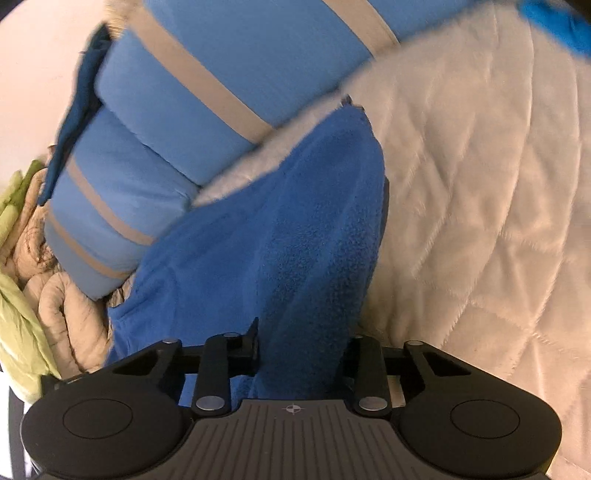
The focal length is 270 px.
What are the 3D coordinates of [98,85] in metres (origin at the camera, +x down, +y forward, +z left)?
(-0.320, 0.347, 0.361)

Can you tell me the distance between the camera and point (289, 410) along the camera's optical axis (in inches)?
2.23

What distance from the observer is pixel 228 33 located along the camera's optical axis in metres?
0.26

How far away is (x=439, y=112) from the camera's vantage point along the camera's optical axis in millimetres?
195

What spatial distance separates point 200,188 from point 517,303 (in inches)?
19.97

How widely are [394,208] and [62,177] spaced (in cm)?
73.9

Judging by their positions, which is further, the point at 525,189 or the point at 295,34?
the point at 295,34

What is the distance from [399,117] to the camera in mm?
227

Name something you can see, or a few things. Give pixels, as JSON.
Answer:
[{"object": "blue fleece", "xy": [296, 236]}]

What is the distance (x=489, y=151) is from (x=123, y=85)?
1.663ft

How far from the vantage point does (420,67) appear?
223 mm

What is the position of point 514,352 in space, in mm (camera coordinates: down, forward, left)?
(50, 110, -118)

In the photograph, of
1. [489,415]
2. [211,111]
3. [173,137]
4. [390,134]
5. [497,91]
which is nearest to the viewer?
[489,415]

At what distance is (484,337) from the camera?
0.13 meters

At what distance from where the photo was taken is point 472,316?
13.7 cm

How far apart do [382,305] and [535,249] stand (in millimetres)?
111

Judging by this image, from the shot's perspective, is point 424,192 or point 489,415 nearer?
point 489,415

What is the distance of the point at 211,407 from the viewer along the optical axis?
56 mm
